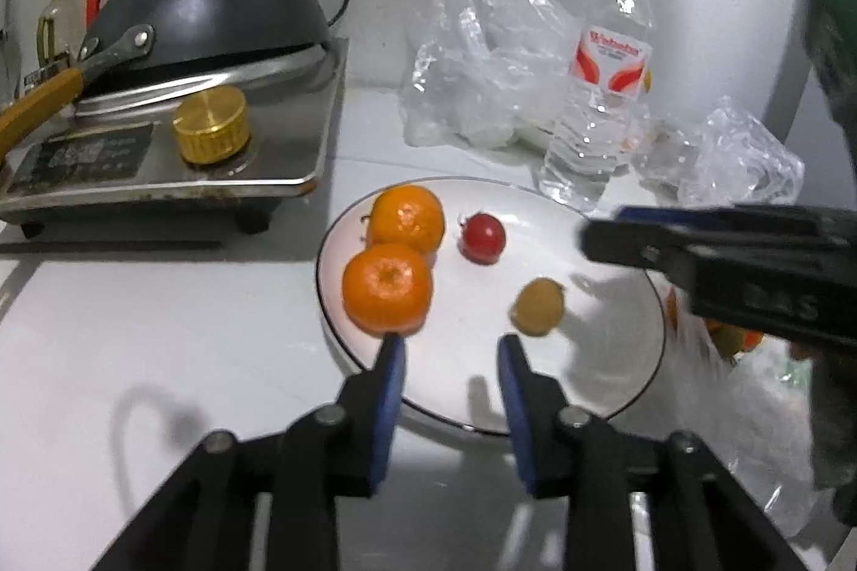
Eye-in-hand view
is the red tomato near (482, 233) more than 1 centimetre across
yes

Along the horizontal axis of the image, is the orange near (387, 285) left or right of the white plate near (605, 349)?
left

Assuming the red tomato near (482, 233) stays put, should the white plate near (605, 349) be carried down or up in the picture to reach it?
up

